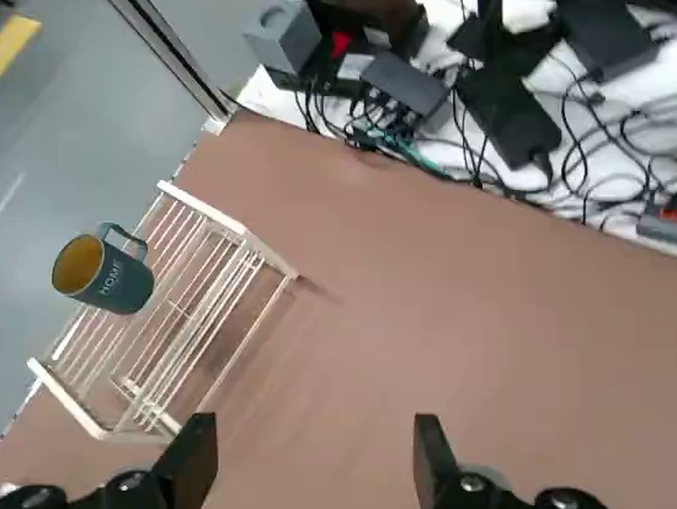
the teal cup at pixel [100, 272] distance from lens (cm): 56.3
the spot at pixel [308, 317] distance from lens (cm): 73.5
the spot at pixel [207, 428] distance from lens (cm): 13.4
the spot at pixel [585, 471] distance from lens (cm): 53.9
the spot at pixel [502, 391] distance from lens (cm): 60.3
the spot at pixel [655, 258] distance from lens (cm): 60.9
